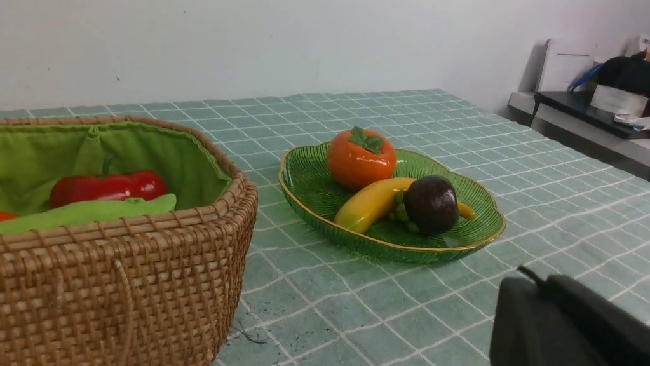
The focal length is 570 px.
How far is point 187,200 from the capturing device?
1.412ft

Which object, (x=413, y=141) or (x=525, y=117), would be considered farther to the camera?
(x=525, y=117)

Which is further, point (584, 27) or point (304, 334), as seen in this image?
point (584, 27)

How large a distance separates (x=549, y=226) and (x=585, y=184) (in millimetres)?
209

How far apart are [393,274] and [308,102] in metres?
0.484

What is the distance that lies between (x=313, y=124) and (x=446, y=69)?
1.361ft

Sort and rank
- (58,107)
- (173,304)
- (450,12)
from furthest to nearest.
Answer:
(450,12) > (58,107) > (173,304)

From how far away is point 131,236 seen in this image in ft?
1.023

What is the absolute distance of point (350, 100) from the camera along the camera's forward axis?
1025mm

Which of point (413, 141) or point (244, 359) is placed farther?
point (413, 141)

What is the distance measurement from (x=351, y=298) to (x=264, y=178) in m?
0.222

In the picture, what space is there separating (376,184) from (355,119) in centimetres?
33.7

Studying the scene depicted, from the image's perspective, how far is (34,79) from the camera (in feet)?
2.284

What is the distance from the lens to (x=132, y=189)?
0.411m

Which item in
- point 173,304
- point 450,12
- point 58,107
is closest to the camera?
point 173,304

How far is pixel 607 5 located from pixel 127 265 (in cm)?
140.2

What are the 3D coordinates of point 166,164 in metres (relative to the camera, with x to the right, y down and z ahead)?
(-0.122, -0.015, 0.441)

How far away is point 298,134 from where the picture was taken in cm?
81.8

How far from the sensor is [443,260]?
547 mm

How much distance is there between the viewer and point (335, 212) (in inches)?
24.59

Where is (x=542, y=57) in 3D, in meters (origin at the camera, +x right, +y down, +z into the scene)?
(0.501, -0.289, 1.332)

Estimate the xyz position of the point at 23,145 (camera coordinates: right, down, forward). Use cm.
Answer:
(-21.4, -2.6, 40.4)

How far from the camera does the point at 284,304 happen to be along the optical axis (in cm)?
47.2
